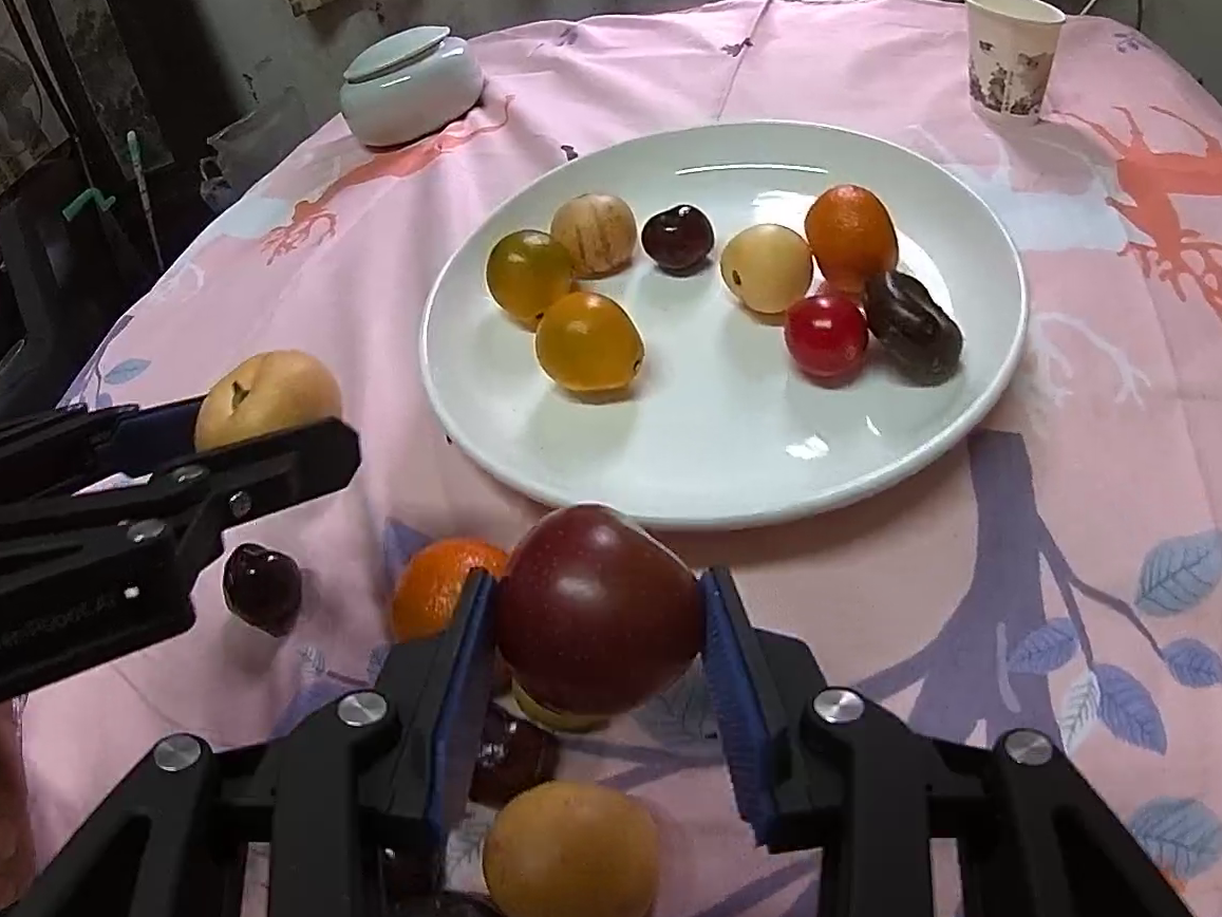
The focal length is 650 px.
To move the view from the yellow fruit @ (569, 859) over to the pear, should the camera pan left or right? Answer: left
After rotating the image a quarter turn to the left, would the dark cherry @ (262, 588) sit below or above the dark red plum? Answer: below
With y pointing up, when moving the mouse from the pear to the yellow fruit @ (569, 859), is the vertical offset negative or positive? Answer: negative
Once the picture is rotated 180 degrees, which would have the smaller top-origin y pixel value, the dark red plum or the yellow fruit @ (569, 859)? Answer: the yellow fruit
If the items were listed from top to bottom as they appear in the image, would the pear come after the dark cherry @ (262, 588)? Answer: no
